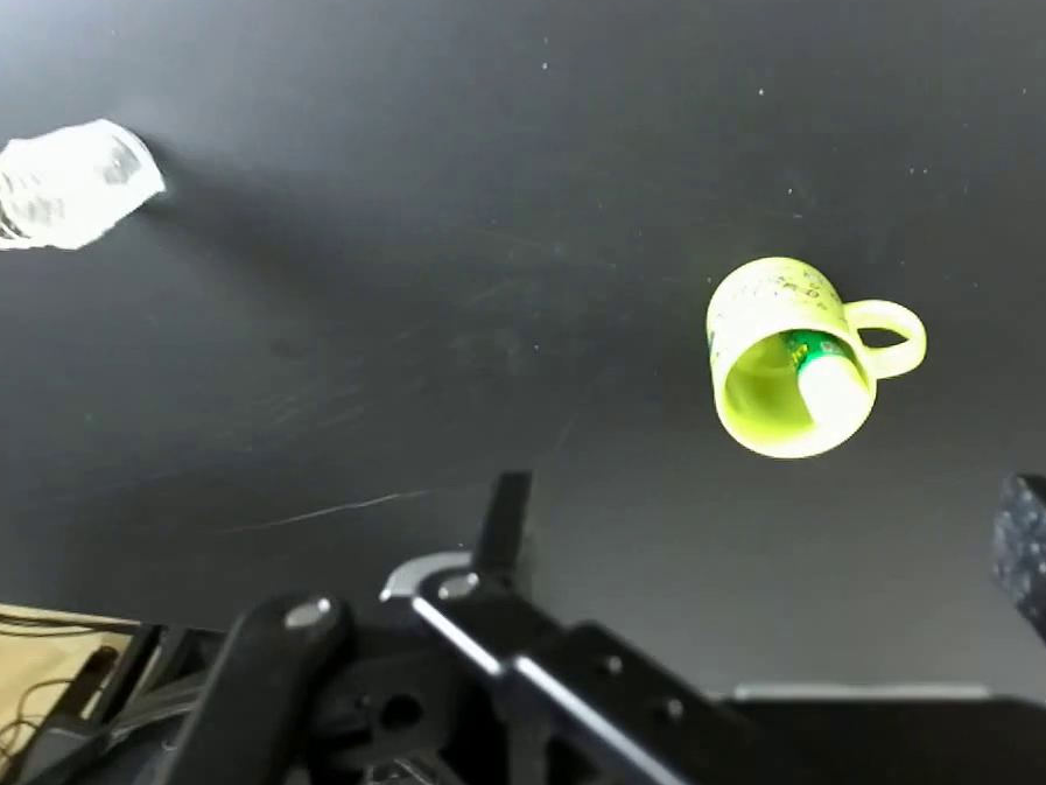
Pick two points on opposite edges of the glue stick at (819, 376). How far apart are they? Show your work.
True span ≈ 3.2 cm
Opposite edges: (797, 383), (856, 365)
Apparent span = sqrt((856 - 797)^2 + (383 - 365)^2) = 62 px
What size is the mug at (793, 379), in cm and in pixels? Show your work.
True span ≈ 10.3 cm
Opposite edges: (760, 453), (834, 290)
Apparent span = sqrt((834 - 760)^2 + (453 - 290)^2) = 179 px
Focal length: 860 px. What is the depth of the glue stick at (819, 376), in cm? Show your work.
Depth = focal length * true span / apparent span = 860 * 3.2 / 62 = 44.4 cm
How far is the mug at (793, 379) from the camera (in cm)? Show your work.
Depth = focal length * true span / apparent span = 860 * 10.3 / 179 = 49.5 cm
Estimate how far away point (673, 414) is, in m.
0.590
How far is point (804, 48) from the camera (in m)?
0.467
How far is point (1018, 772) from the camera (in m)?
0.085
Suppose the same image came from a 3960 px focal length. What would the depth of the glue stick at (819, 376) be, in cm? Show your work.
Depth = focal length * true span / apparent span = 3960 * 3.2 / 62 = 204.4 cm
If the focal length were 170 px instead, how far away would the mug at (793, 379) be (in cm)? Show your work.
Depth = focal length * true span / apparent span = 170 * 10.3 / 179 = 9.8 cm
